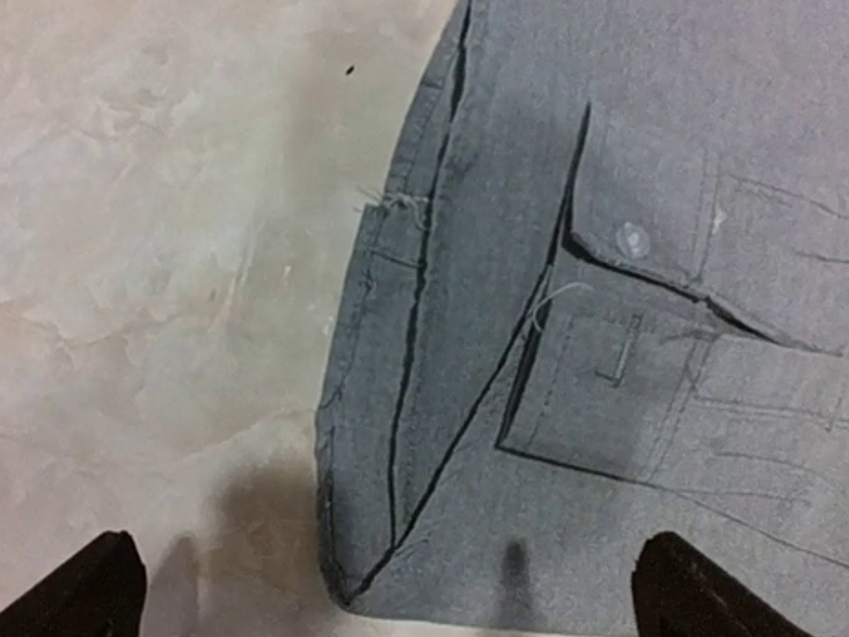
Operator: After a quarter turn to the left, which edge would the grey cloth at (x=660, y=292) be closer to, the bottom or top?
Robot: top
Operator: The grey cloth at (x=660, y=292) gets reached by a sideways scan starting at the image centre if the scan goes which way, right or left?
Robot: right
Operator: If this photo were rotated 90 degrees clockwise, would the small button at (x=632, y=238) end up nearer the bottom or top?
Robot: bottom
